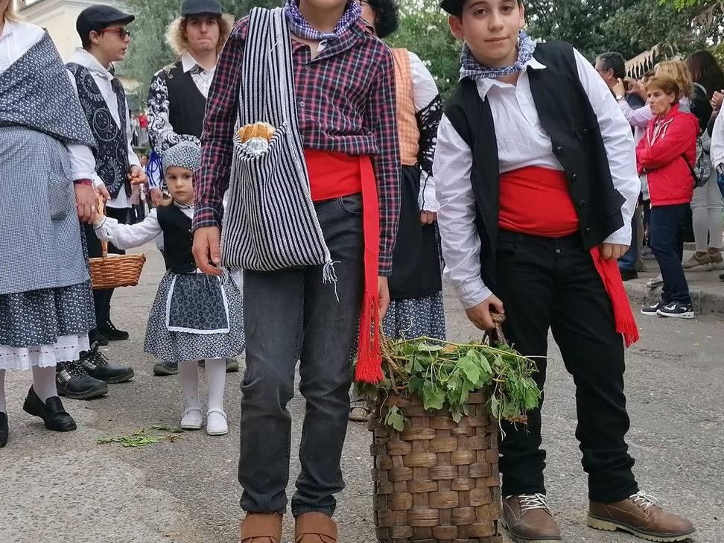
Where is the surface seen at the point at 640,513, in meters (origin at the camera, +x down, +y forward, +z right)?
(0.78, 4.06, 0.89)

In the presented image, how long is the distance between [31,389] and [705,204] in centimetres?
817

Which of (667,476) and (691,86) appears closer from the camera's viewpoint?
(667,476)

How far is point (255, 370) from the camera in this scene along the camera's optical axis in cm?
379

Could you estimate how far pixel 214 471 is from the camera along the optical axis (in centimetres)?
495

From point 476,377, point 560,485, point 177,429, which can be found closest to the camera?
point 476,377

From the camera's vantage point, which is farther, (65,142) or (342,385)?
(65,142)

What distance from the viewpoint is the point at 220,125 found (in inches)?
153

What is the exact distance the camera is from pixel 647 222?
34.1 feet

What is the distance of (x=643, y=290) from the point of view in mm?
11571

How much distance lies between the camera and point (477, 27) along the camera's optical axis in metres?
3.93

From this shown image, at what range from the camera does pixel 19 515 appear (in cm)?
435

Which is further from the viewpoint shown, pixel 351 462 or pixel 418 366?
pixel 351 462

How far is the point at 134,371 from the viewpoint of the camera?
748 cm

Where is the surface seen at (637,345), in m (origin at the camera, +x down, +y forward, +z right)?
(0.49, 8.36, 1.83)

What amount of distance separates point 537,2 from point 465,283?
33.4 meters

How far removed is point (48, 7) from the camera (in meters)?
74.0

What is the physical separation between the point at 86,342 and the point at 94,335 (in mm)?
864

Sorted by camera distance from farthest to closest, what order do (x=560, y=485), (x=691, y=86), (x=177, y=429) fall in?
1. (x=691, y=86)
2. (x=177, y=429)
3. (x=560, y=485)

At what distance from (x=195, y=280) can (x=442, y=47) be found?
3725cm

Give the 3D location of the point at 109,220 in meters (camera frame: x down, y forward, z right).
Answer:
(-0.26, 6.20, -1.27)

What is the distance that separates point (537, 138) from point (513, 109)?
125mm

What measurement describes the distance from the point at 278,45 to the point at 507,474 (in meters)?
1.58
